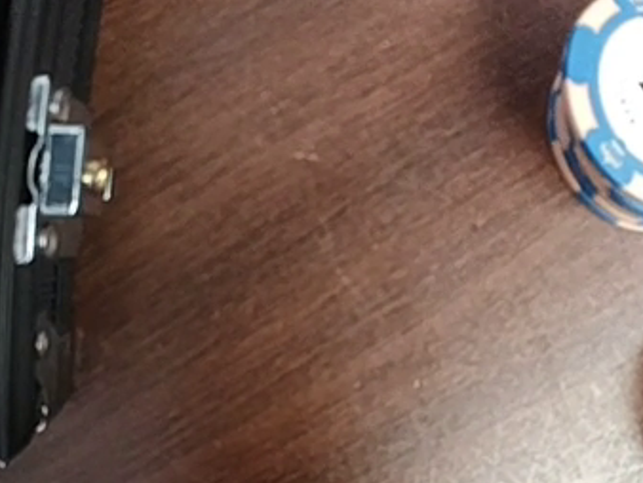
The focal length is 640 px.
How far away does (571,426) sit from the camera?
119 mm

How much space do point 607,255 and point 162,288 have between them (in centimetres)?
8.7

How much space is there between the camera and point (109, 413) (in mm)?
115

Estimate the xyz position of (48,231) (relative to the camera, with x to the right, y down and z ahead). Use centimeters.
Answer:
(-4.0, -0.2, 8.9)

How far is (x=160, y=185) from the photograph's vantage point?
4.57 inches

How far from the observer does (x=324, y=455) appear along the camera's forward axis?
0.12m

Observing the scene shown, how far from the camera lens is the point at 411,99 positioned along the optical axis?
118 mm

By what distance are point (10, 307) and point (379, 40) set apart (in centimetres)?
8.0

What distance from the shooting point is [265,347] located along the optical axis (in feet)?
0.38

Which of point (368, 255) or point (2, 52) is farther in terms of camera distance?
point (368, 255)

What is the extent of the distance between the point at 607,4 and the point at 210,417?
10.4cm

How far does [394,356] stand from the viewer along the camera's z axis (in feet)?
0.39

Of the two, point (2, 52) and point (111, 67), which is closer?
point (2, 52)

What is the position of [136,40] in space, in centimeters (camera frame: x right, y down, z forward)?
(-3.5, -3.9, 11.6)

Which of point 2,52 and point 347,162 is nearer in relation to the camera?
point 2,52

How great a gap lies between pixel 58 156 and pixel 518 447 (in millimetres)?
99

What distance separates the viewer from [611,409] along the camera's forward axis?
0.12 metres

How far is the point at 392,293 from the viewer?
0.386 ft

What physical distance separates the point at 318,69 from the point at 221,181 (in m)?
0.03

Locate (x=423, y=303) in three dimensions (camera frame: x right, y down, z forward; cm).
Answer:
(1.9, 1.1, 11.8)

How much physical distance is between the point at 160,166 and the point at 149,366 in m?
0.04
